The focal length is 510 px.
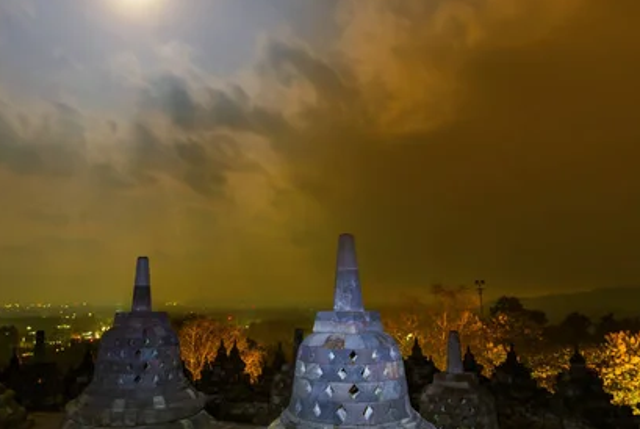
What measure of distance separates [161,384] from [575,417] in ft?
55.6

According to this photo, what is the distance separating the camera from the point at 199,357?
58.1 meters

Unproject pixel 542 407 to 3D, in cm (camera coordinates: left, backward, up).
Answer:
(-951, -2315, -844)

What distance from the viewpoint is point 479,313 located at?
2554 inches

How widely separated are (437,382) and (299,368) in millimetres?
11256

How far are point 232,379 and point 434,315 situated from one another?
45.8 metres

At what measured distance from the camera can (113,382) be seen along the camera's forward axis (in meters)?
11.4

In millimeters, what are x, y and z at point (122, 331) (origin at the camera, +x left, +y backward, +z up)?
(4813, -11862, -2860)

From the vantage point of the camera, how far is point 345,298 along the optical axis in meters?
8.11

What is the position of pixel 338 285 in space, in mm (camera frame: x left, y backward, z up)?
(-270, -8195, -1156)

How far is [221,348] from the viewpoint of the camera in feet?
98.0

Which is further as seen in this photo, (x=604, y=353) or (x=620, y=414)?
(x=604, y=353)

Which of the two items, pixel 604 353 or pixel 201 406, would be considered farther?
pixel 604 353

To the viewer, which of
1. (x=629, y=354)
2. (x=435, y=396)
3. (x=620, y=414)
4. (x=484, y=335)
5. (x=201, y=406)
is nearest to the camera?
(x=201, y=406)

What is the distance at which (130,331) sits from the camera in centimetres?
1188

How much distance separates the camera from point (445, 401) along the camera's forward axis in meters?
17.1

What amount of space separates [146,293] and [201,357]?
160 feet

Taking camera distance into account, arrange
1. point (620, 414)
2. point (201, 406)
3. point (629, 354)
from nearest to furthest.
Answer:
point (201, 406)
point (620, 414)
point (629, 354)

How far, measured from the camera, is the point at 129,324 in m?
12.0

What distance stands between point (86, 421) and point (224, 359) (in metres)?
16.1

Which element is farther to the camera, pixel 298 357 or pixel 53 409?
pixel 53 409

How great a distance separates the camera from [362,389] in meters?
7.62

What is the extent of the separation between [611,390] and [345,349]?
44.7 metres
